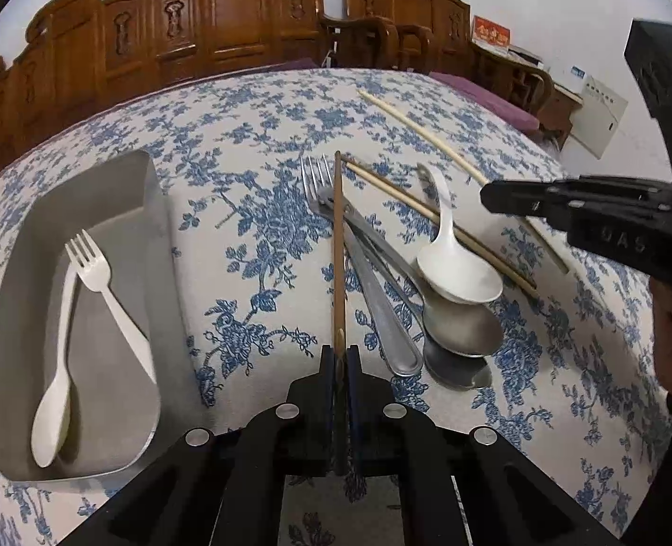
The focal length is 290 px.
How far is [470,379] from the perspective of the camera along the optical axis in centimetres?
13.9

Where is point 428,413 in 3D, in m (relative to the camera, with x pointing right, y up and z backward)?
(0.046, -0.070, -0.128)

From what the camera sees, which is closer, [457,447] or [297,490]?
[457,447]

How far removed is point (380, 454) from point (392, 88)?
552mm

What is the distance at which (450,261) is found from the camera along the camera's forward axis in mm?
176

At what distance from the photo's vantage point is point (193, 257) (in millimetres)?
176

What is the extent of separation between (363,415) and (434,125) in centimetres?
38.3

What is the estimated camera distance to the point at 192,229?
191 mm

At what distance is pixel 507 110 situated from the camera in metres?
0.815

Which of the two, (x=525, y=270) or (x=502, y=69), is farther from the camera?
(x=502, y=69)

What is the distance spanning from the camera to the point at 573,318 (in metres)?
0.170

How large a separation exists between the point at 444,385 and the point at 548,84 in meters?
1.333

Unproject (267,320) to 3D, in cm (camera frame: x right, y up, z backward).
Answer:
(-3.7, -2.6, -15.4)

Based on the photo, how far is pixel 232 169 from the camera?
240 mm

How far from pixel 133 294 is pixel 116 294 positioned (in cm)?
1.5

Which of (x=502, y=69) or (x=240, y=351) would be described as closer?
(x=240, y=351)

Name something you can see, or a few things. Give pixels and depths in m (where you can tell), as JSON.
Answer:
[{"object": "dark brown chopstick", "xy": [339, 244], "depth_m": 0.178}, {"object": "metal fork", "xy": [315, 202], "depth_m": 0.216}, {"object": "grey metal tray", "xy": [157, 226]}, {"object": "white plastic spoon", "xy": [53, 414]}, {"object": "white plastic fork", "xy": [100, 287], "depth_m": 0.148}]

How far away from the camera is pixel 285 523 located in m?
0.091
